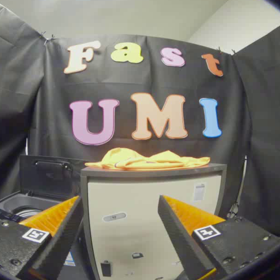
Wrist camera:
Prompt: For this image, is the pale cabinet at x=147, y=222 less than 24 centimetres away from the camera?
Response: nope

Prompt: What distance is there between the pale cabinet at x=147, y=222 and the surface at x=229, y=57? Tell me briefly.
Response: Roughly 155 centimetres in a straight line.

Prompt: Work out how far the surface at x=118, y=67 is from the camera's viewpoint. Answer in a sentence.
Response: That's 84 centimetres.

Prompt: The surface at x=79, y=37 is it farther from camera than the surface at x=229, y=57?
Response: nope

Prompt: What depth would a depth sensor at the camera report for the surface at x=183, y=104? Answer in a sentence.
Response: The camera is 88 centimetres from the surface at x=183, y=104.

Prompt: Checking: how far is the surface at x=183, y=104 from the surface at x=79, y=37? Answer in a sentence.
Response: It comes to 96 centimetres.

